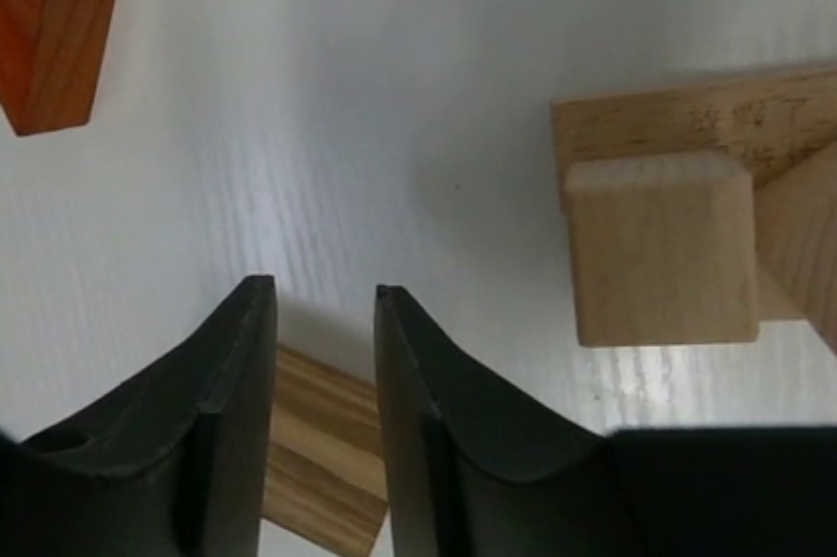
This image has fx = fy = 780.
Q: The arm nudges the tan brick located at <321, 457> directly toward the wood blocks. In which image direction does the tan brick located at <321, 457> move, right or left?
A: right
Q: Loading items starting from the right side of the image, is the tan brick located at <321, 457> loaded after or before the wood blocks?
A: after
